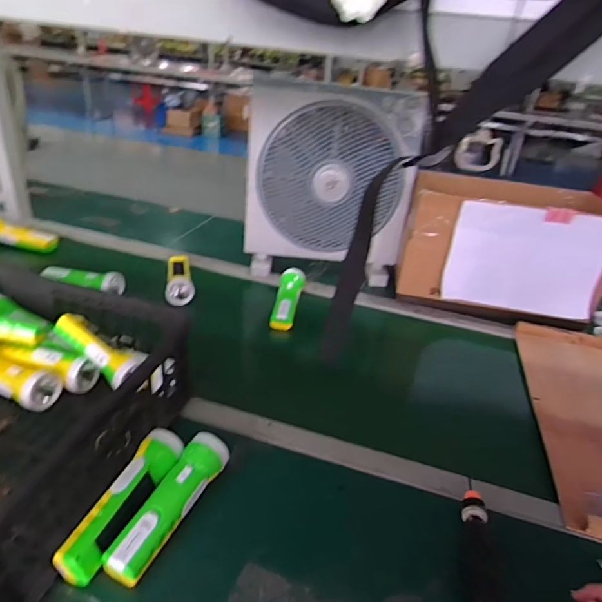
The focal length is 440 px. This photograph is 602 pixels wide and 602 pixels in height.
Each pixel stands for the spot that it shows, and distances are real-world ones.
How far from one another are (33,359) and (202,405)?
26.3 cm

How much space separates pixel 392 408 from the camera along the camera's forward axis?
3.654 feet

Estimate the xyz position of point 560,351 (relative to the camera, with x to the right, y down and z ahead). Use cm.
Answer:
(54.5, 10.6, 92.8)

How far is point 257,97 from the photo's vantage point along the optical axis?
92.2cm

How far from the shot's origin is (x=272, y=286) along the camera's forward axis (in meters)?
1.052

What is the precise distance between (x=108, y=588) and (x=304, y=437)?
11.23 inches

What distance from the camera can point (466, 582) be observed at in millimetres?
475

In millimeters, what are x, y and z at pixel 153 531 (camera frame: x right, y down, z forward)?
(-156, 243, 467)

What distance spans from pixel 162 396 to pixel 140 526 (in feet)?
0.612

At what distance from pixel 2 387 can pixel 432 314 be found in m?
0.817

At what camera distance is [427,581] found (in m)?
0.471

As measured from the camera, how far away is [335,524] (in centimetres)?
53.3

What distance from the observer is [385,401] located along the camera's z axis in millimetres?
1120

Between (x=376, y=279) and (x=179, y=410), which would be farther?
(x=376, y=279)

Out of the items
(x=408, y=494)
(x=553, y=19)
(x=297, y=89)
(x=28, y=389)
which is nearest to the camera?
(x=553, y=19)

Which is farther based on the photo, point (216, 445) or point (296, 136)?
point (296, 136)

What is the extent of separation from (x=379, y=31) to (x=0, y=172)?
1.136 m

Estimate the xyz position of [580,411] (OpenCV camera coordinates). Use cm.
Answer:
(54.6, 21.6, 86.4)

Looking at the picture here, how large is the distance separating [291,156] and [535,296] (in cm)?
68.5

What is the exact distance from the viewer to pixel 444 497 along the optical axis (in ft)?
1.898

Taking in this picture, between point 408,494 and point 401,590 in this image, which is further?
point 408,494

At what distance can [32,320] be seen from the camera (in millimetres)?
724

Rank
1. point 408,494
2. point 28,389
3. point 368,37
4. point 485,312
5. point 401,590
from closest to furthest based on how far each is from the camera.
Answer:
1. point 368,37
2. point 401,590
3. point 408,494
4. point 28,389
5. point 485,312
